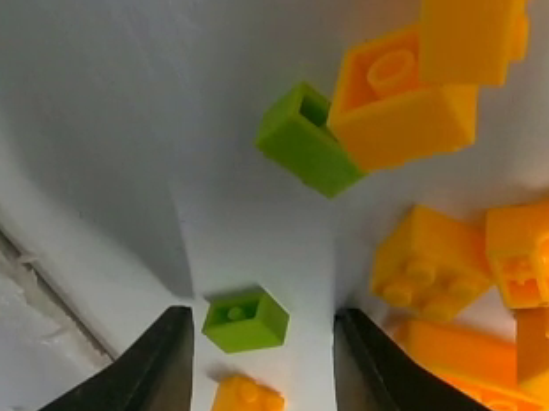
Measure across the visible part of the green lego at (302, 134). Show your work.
True size ≈ 1.7 cm
Opposite edges: (276, 102), (344, 187)
Apparent size = sqrt((344 - 276)^2 + (187 - 102)^2) = 109 px
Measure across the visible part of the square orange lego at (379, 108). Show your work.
True size ≈ 1.5 cm
Opposite edges: (328, 128), (442, 84)
Apparent size = sqrt((442 - 328)^2 + (128 - 84)^2) = 122 px
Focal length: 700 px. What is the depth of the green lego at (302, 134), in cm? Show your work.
Distance from the camera = focal length * true size / apparent size = 700 * 1.7 / 109 = 10.9 cm
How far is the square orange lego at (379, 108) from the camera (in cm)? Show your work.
Distance from the camera = focal length * true size / apparent size = 700 * 1.5 / 122 = 8.6 cm
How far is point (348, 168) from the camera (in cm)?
10.4
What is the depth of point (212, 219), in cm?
13.3
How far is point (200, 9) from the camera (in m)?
0.097
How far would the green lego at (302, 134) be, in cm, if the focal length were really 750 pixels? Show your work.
Distance from the camera = focal length * true size / apparent size = 750 * 1.7 / 109 = 11.7 cm
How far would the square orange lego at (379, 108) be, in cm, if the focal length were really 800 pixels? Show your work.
Distance from the camera = focal length * true size / apparent size = 800 * 1.5 / 122 = 9.8 cm
